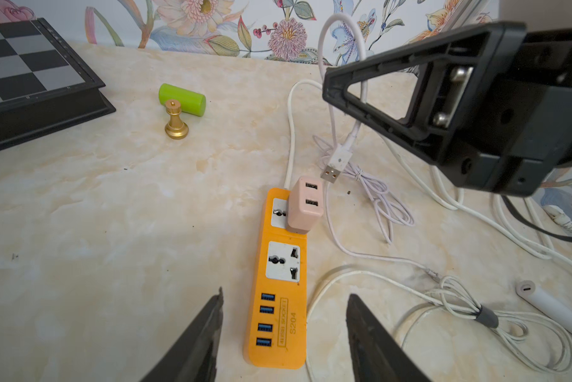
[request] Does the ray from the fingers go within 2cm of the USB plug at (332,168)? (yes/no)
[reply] No.
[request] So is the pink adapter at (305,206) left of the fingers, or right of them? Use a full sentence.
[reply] Relative to my fingers, the pink adapter at (305,206) is on my right.
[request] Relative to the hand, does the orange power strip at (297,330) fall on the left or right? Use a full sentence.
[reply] For alignment with the orange power strip at (297,330), the direction of travel is right.
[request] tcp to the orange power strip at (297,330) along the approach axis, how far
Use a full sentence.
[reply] The axial distance from the jaws to the orange power strip at (297,330) is 4.8cm.
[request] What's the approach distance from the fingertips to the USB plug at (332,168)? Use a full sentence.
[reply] The along-axis distance from the fingertips to the USB plug at (332,168) works out to 7.9cm.
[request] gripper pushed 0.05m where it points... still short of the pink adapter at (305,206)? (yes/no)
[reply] Yes.
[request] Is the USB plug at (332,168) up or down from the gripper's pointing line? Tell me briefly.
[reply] Go up.
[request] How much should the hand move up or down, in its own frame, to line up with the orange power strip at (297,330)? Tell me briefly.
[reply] Go 9.6cm down.
